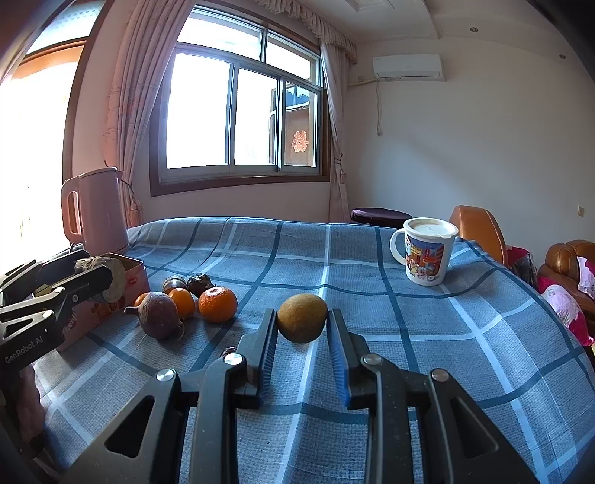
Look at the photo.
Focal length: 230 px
If I'm looking into the lens and want the white printed mug moved next to the round brownish-yellow fruit seen at column 302, row 313, do I move it to my left or right? Answer: Right.
From the camera's view, which side of the round brownish-yellow fruit seen at column 302, row 313 faces away from the white printed mug, left or right, so a sideways reach there won't hit the white printed mug? Answer: Left.
If a cord tied at the lens exactly reached the round brownish-yellow fruit seen at column 302, row 313, would it be too short for the white printed mug? Answer: Yes.
Could the robot's hand more easily wrap fully around the white printed mug than around the round brownish-yellow fruit seen at column 302, row 313? Answer: No.
Pulling a blind down over this picture from the top, which disappears first: the white printed mug or the round brownish-yellow fruit seen at column 302, row 313? Answer: The white printed mug.
If an opening were sized for the white printed mug but the round brownish-yellow fruit seen at column 302, row 313 needed to pass through, would it be too narrow or too wide? Answer: Too wide.
